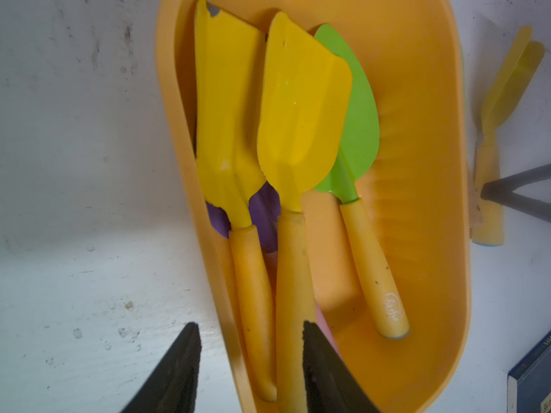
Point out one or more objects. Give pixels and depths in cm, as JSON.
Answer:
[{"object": "desk", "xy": [37, 214], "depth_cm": 10.7}, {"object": "purple blade", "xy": [262, 214], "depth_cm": 14.6}, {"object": "bright green shovel", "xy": [359, 125], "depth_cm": 17.6}, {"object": "wall-side yellow shovel", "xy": [227, 107], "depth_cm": 11.9}, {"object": "storage box", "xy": [431, 107], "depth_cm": 15.4}]

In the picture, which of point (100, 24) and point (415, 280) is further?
point (415, 280)

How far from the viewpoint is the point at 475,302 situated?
0.315 metres

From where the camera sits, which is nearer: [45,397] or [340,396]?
[340,396]

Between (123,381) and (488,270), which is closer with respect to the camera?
(123,381)

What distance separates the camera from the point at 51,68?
0.344ft

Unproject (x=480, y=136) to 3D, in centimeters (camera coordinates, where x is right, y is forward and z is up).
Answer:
(22.9, 28.1, 7.4)

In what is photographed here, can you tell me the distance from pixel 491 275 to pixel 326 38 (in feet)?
1.164

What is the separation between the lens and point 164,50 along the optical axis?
0.231ft

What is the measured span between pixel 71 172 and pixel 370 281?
0.679ft

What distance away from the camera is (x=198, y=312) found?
0.493ft

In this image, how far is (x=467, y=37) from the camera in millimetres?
256

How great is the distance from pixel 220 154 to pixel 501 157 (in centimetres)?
35.8

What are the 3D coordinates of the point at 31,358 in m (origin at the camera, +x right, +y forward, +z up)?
(-0.128, 0.111, -0.075)

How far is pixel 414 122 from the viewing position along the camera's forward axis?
16.5cm

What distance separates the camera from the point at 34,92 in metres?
0.102

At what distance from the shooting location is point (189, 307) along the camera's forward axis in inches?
5.80

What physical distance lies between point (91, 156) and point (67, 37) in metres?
0.056
